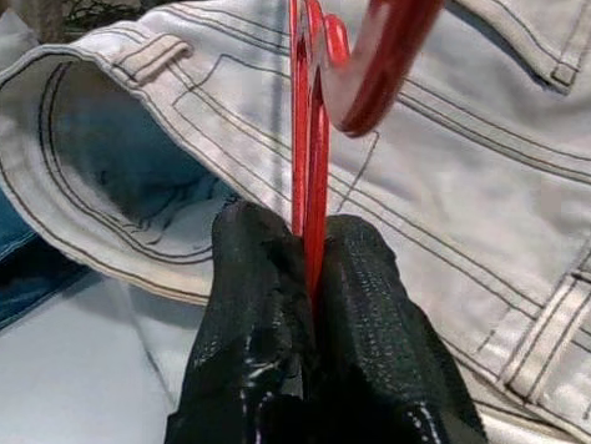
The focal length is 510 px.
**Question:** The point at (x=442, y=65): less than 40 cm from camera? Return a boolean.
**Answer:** True

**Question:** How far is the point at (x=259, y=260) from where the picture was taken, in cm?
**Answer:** Approx. 7.0 cm

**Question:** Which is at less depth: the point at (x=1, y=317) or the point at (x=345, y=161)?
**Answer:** The point at (x=345, y=161)

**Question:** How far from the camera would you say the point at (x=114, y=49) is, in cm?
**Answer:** Approx. 19.1 cm

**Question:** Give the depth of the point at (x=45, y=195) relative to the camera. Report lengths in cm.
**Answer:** Approx. 23.5 cm

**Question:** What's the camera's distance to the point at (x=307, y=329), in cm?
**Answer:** Approx. 6.5 cm

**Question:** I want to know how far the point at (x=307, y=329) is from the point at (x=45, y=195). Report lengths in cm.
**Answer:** Approx. 21.2 cm

